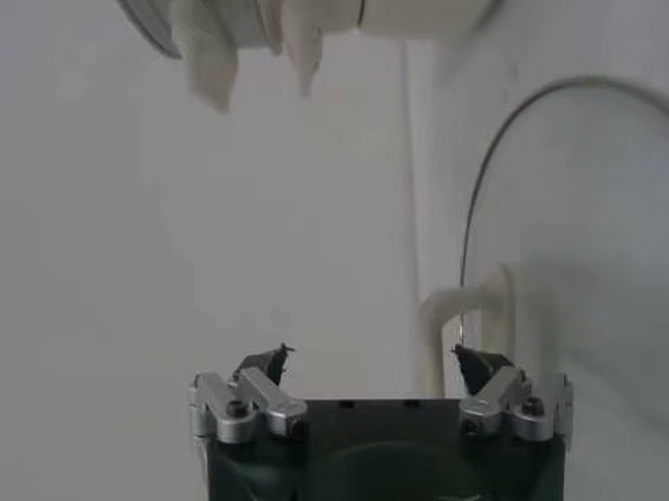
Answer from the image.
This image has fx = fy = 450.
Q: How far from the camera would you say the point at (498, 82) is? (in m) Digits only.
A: 0.289
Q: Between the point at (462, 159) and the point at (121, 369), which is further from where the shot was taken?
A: point at (121, 369)
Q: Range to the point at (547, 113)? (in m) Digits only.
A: 0.229
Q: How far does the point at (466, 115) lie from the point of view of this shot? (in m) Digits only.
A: 0.349
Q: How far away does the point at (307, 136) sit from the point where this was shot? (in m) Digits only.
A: 0.561
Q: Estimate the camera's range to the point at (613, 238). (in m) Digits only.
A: 0.181
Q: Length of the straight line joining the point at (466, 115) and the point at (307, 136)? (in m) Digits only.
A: 0.256
